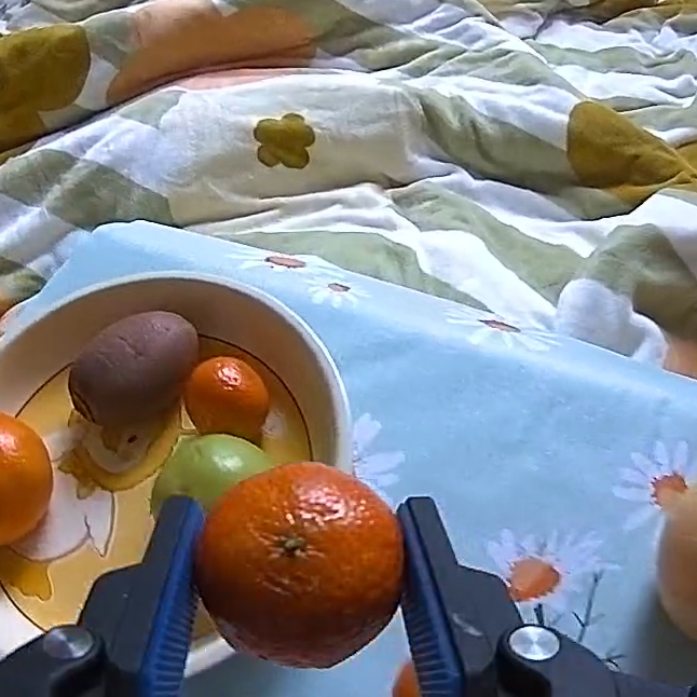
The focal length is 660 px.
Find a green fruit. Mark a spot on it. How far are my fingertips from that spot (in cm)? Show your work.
Where the fingertips would meet: pixel (298, 535), depth ≈ 12.9 cm
Green fruit: pixel (204, 465), depth ≈ 23.8 cm
Ahead = object depth − fingertip depth = 23.8 − 12.9 = 10.9 cm
Right of the fingertips ≈ -3.3 cm
Down from the fingertips ≈ 0.4 cm
Straight-line distance = √(ahead² + right² + down²) = √(10.9² + (-3.3)² + 0.4²) = 11.4 cm
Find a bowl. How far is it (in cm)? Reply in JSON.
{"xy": [7, 597], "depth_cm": 26.5}
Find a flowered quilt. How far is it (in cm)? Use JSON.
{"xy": [696, 178], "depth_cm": 55.0}
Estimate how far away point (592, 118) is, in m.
0.60
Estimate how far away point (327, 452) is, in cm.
26.4
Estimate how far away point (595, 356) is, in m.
0.31
